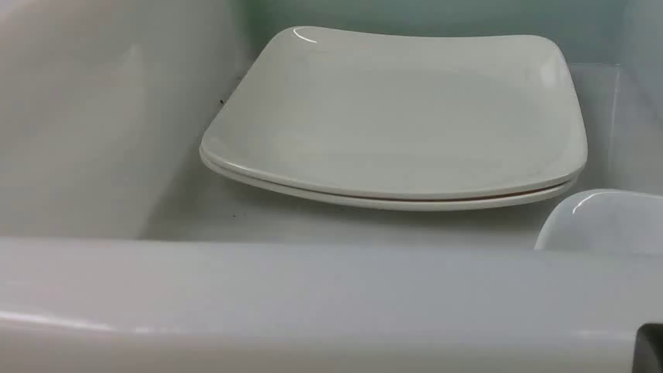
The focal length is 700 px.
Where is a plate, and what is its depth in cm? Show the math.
Pixel: (364, 115)
Edges: (223, 108), (582, 122)
Span in pixels = sqrt((582 - 223)**2 + (122 - 108)**2) = 359 px
Actual span ~ 23.3 cm
Depth = focal length * actual span / span in pixels = 700 * 23.3 / 359 = 45.4 cm
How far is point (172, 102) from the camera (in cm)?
43.9
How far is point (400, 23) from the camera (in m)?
0.609
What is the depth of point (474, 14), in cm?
60.0
